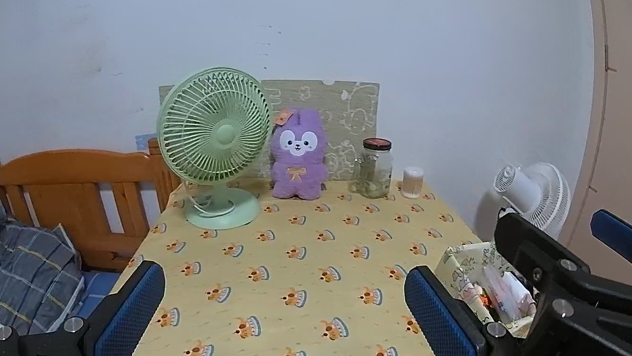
<question>Would turning the camera to the right make the green desk fan drift toward the edge of the frame? Return JSON.</question>
<answer>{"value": "yes"}</answer>
<question>Pulling the green desk fan toward the side edge of the photo it's closest to: left or right? Return JSON.</question>
<answer>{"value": "left"}</answer>
<question>After exchanging the positions of the purple plush bunny and the green desk fan, would the camera see the green desk fan as the nearer of the two? Return JSON.</question>
<answer>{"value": "no"}</answer>
<question>If the gripper always grabs whichever remaining object is closest to the camera, would it grab the purple plush bunny earlier than the green desk fan? Return JSON.</question>
<answer>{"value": "no"}</answer>
